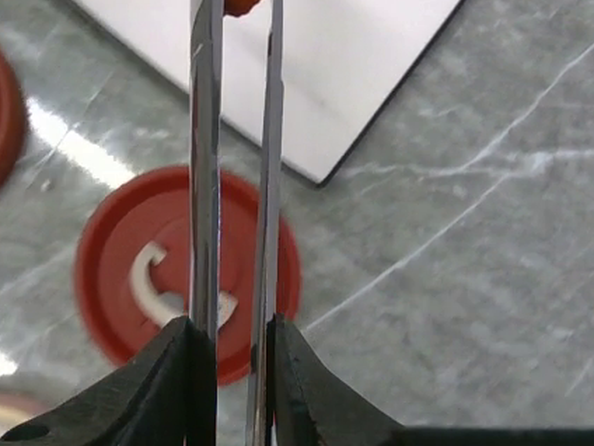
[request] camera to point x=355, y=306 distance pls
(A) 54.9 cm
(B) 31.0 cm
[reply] B
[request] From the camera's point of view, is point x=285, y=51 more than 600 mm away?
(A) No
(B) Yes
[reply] A
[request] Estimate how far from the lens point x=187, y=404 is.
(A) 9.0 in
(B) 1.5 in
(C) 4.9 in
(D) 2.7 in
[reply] C
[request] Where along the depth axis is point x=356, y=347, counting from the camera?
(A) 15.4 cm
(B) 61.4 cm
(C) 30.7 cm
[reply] C
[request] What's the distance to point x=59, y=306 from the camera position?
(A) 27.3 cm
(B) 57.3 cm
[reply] A
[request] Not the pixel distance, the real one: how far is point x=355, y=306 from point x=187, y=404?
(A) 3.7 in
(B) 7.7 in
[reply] B
